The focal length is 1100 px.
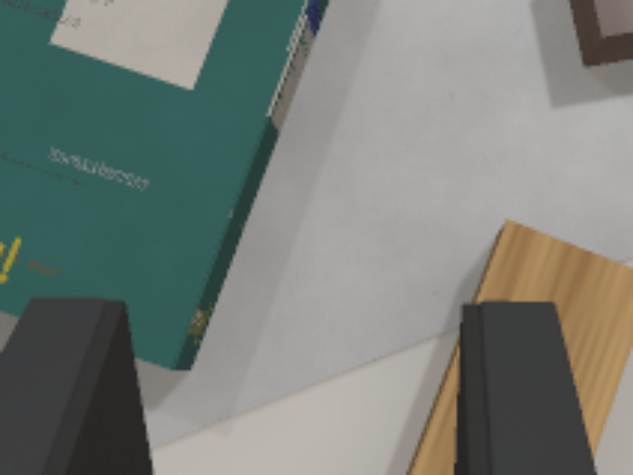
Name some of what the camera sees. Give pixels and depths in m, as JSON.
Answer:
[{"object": "book", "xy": [111, 103], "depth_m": 0.415}]

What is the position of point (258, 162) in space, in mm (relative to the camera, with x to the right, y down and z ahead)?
(-22, -28, 421)

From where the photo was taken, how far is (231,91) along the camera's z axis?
412mm

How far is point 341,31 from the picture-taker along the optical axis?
445mm

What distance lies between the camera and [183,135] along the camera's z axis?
1.351 ft

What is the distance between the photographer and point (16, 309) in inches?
16.14

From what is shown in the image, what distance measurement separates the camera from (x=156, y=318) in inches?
15.96

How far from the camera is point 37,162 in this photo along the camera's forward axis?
0.41 meters

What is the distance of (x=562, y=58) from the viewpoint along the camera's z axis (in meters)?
0.44

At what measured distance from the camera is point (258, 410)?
0.43 meters
